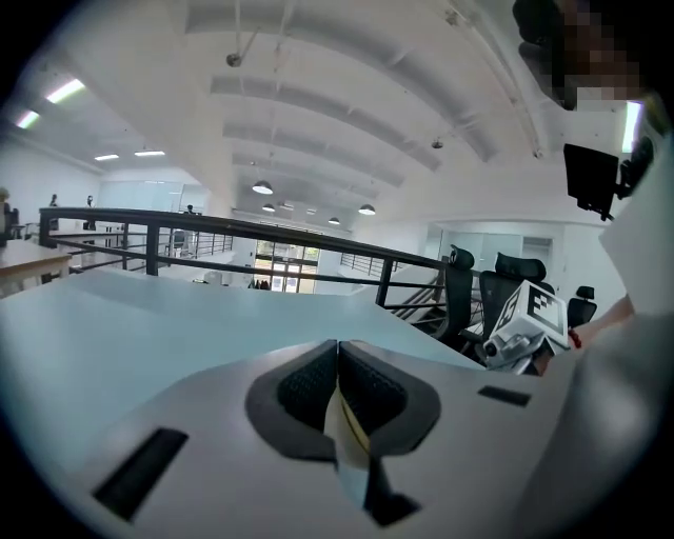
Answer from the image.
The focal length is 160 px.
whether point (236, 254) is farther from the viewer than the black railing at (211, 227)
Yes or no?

yes

